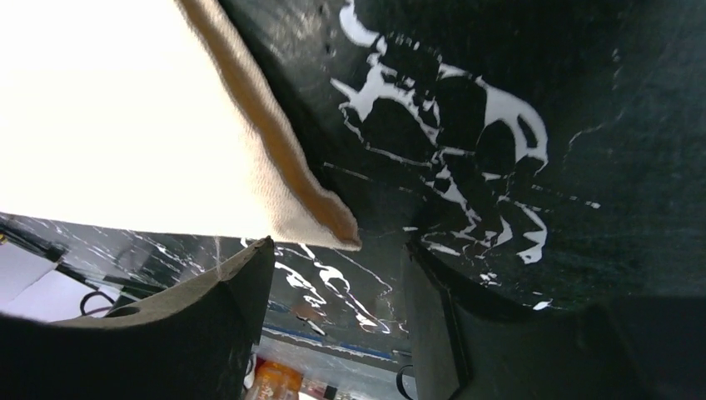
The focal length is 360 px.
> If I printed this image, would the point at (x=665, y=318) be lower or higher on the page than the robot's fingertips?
Lower.
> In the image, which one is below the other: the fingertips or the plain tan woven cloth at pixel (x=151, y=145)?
The fingertips.
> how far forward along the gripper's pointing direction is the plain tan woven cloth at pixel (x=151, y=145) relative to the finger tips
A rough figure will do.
~3 centimeters.
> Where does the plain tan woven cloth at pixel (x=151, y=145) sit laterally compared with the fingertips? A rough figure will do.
8 centimeters left.
